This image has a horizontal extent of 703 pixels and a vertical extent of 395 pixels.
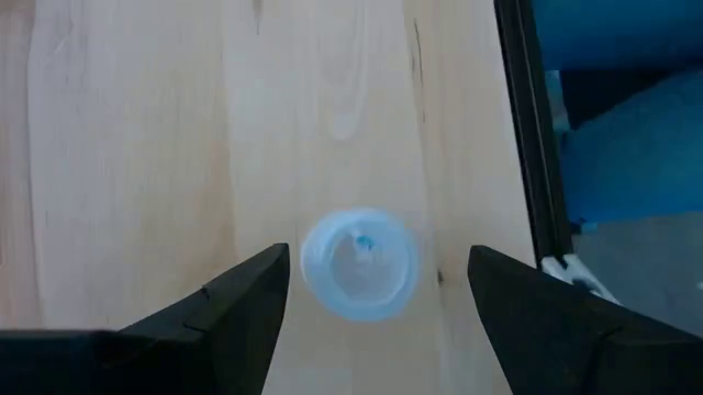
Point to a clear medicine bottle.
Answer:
[358,263]

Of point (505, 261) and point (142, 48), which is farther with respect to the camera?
point (142, 48)

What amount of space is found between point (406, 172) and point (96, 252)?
0.15 meters

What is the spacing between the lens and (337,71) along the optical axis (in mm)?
184

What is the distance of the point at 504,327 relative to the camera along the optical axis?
0.09 metres

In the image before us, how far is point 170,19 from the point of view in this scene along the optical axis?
170 millimetres

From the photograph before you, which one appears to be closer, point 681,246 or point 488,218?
point 488,218

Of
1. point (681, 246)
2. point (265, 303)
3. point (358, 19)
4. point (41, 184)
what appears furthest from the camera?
point (681, 246)

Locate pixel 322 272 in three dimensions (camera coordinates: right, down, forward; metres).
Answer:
(-0.015, 0.034, 0.170)

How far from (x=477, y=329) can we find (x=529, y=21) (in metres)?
0.18

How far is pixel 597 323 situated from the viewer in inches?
2.42

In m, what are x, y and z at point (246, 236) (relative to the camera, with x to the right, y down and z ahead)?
(-0.051, 0.017, 0.168)

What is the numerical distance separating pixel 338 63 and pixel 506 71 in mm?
96

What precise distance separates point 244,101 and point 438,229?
118 millimetres

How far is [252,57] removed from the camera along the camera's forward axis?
6.91 inches

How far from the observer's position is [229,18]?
17.5cm

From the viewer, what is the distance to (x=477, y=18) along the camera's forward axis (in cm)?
20.3

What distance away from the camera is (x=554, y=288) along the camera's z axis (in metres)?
0.08
